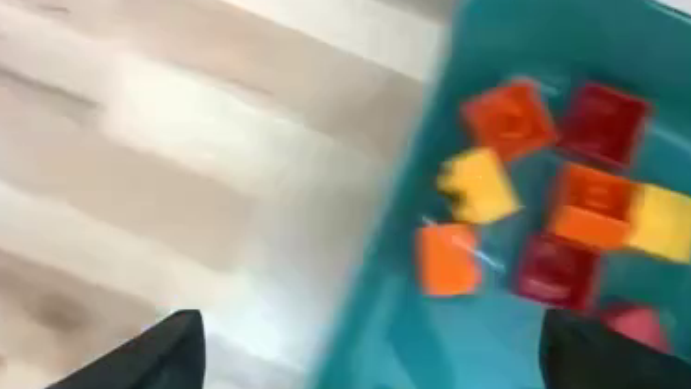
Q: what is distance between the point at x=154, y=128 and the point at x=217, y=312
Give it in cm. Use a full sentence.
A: The direct distance between the point at x=154, y=128 and the point at x=217, y=312 works out to 10.2 cm.
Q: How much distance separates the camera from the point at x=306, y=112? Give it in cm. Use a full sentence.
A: The camera sees the point at x=306, y=112 at a depth of 31.5 cm.
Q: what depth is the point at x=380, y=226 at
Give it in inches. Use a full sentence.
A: The point at x=380, y=226 sits 9.5 in from the camera.
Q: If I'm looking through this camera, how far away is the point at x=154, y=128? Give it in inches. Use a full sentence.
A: The estimated depth of the point at x=154, y=128 from the camera is 12.5 in.
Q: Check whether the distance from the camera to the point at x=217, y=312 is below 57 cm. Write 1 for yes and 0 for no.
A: 1
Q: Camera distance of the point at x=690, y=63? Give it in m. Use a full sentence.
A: The point at x=690, y=63 appears at a camera distance of 0.252 m.
